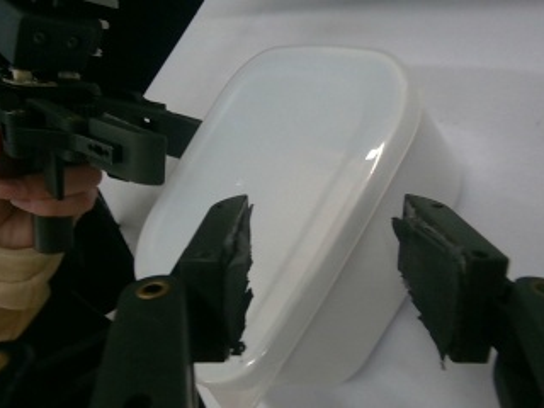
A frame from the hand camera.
Query: If I'm looking through this camera, how far away is the spot at pixel 116,177 (inches)? Tell me briefly.
Result: The camera is 7.1 inches from the spot at pixel 116,177.
Query: Which of the spot at pixel 340,77 and the spot at pixel 160,262 is the camera farther from? Tell me briefly.
Result: That would be the spot at pixel 160,262.
Query: From the camera's point of view, is the spot at pixel 362,75 more than 8 inches away? Write 1 for yes and 0 for no.
Result: 0
Query: Determine whether the spot at pixel 339,223 is positioned at a distance of less than 2.7 inches from the camera. Write 1 for yes and 0 for no.
Result: 0
Query: Identify the one closer to the camera: the spot at pixel 216,272 or the spot at pixel 182,211. Tell me briefly.
Result: Closer: the spot at pixel 216,272
Query: Next, the distance between the spot at pixel 340,77 and the spot at pixel 160,262. I need it in inches. Tell me briefly.
Result: Looks like 4.2 inches.
